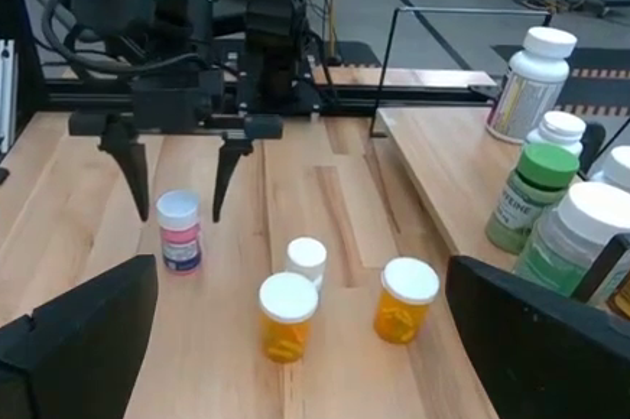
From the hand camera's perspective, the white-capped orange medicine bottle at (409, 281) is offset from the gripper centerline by 14.6cm down.
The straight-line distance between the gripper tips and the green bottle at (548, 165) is 36.6cm.
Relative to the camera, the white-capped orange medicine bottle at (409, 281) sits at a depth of 38.2cm.
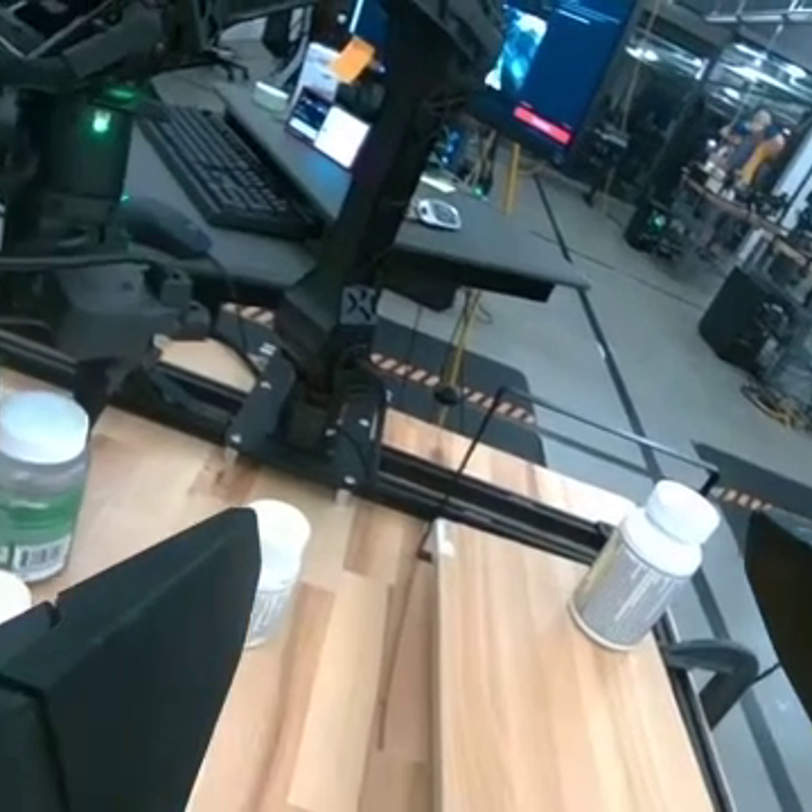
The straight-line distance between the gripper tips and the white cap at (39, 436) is 39.1cm.
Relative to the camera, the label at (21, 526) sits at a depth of 43.3cm.
